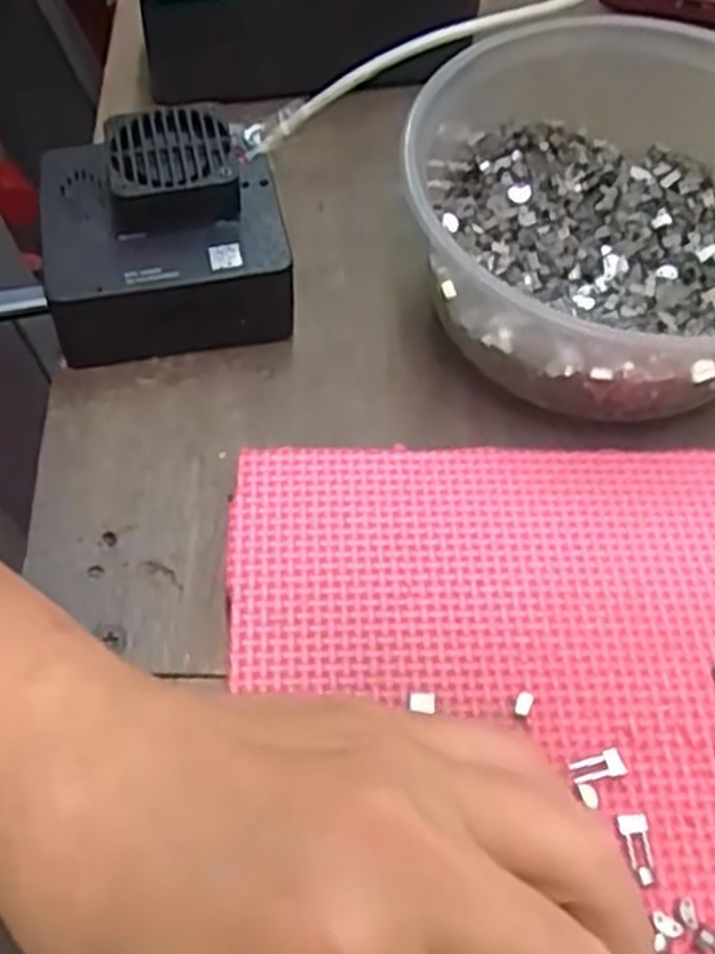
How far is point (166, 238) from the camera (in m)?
0.29
